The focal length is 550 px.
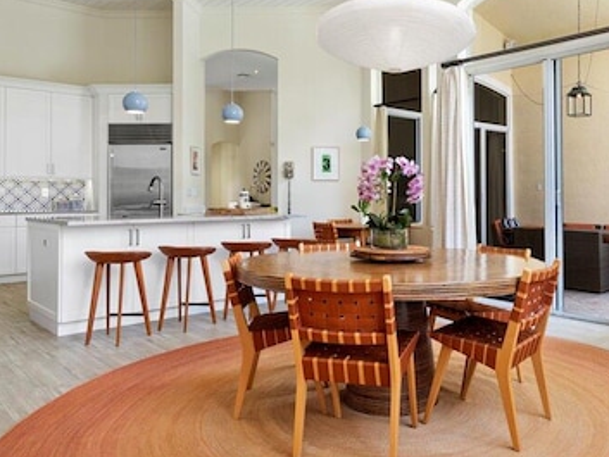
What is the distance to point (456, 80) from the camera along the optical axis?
5.61 metres

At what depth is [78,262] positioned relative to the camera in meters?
4.84

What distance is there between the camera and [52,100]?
818 cm

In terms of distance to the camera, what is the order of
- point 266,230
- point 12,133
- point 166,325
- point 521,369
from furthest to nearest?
1. point 12,133
2. point 266,230
3. point 166,325
4. point 521,369

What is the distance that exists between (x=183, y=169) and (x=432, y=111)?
3.75 metres

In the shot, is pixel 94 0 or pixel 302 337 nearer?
pixel 302 337

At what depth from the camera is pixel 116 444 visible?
2.61m

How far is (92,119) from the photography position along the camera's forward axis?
8487 millimetres

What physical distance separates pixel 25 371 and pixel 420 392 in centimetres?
255

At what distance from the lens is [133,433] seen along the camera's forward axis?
8.92 feet

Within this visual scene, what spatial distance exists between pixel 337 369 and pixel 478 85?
16.2ft

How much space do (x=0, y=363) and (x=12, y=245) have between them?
4248mm

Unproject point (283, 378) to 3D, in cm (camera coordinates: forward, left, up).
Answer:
(341, 11, -90)

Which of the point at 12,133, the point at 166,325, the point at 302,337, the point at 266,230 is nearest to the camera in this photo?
the point at 302,337

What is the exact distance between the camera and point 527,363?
3683mm

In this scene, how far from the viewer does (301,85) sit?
8310mm

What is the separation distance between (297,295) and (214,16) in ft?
23.5

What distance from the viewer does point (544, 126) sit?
510 cm

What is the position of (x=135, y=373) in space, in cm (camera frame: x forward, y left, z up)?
(367, 104, -90)

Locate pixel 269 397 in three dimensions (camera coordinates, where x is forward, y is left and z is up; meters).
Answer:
(3.10, 0.17, -0.92)

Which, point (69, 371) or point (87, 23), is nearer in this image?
point (69, 371)

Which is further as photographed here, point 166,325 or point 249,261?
point 166,325

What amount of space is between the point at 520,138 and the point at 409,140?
5.99ft
